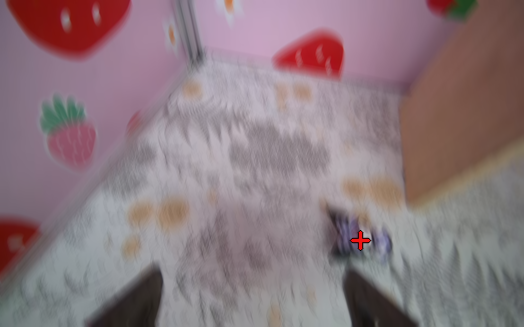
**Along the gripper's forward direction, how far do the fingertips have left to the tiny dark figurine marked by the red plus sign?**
0.072 m

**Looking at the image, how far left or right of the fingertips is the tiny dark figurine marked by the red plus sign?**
right 0.108 m

